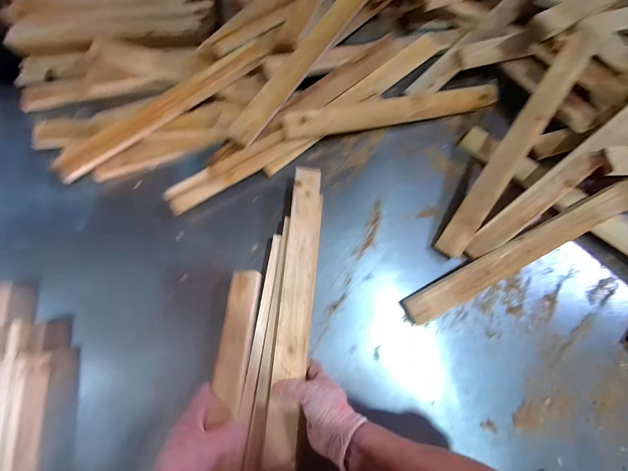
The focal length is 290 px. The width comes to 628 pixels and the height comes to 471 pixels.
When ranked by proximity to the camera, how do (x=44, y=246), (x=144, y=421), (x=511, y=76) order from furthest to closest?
(x=511, y=76) > (x=44, y=246) > (x=144, y=421)

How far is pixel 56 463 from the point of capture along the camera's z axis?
49.0 cm

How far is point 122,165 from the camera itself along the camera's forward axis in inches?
24.89

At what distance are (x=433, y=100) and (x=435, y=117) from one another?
0.04 metres

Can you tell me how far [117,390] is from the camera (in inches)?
20.92

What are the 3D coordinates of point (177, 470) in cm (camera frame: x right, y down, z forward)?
(-17.4, 29.8, 36.7)

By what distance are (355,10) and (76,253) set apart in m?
0.82

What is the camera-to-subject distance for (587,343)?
0.55 metres

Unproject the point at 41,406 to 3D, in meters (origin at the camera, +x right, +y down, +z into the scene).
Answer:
(-0.479, 0.300, 0.508)

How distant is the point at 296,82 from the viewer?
609 millimetres

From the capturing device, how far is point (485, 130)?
66.1cm

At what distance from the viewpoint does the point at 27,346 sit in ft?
1.67

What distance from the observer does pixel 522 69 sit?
26.49 inches

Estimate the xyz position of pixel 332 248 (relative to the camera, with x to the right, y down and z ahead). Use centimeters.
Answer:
(3.7, 2.7, 59.6)

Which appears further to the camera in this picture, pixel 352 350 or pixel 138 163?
pixel 138 163

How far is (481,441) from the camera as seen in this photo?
499 millimetres

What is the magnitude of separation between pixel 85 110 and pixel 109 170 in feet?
0.73

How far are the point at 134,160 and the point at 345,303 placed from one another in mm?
546

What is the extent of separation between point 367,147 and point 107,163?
57.1 cm

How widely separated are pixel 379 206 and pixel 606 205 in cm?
42.9

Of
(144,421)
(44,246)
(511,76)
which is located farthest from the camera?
(511,76)

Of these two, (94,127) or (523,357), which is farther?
(94,127)

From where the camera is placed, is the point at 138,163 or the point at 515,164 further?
the point at 138,163
